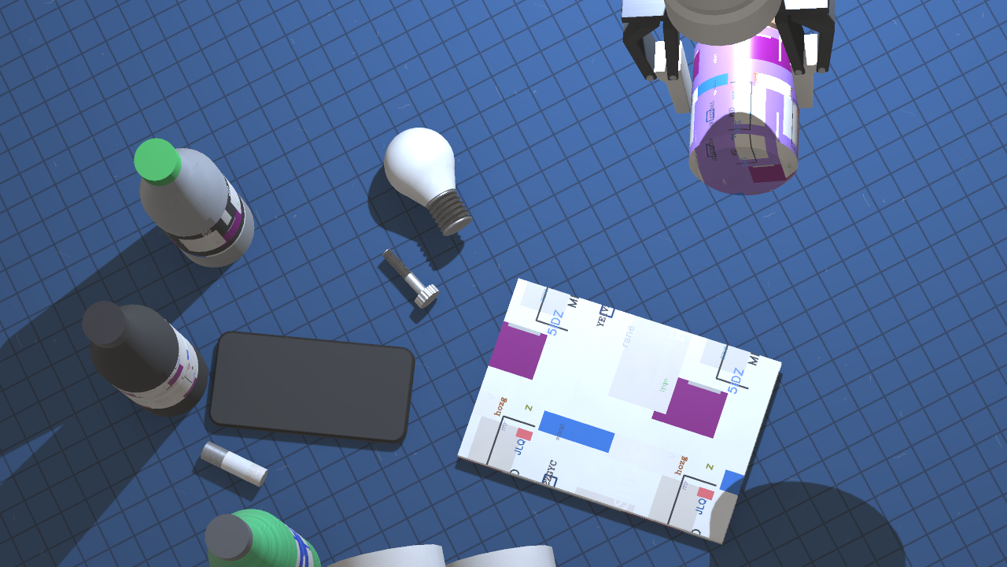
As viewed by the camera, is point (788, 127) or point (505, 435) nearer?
point (788, 127)

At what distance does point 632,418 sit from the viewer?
8.015 feet

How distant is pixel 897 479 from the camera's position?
242.5cm

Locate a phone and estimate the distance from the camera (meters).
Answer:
[311, 387], 2.471 meters

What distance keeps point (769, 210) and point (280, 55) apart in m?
0.392

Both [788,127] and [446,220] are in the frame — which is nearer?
[788,127]

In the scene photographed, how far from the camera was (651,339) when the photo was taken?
245.3cm

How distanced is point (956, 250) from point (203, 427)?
1.891 feet

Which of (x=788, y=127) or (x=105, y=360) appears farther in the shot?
(x=105, y=360)

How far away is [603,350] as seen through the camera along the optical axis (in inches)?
96.64

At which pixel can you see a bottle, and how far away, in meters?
[145,357], 2.327 meters

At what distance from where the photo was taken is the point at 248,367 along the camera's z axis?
247.9 centimetres

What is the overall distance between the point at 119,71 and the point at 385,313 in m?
0.282

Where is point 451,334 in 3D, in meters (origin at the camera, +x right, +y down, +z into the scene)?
(-0.039, 0.038, 2.477)

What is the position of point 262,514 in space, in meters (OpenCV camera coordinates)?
(-0.169, 0.161, 2.315)

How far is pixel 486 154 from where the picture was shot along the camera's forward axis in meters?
2.501

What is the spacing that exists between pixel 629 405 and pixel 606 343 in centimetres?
5.0

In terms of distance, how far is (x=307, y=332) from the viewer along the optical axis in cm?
248.8

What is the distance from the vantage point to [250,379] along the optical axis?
247.7cm
